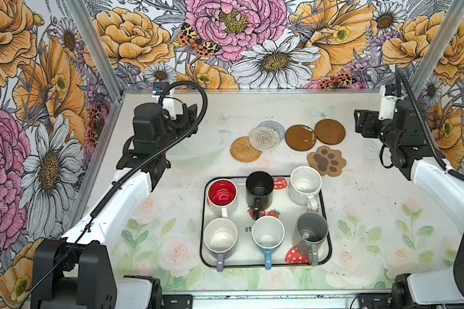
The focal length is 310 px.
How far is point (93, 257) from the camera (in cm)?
41.6
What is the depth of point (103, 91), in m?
1.193
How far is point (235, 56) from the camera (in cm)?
116.0
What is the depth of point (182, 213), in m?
0.929
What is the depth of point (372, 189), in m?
0.975
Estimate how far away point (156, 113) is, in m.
0.637
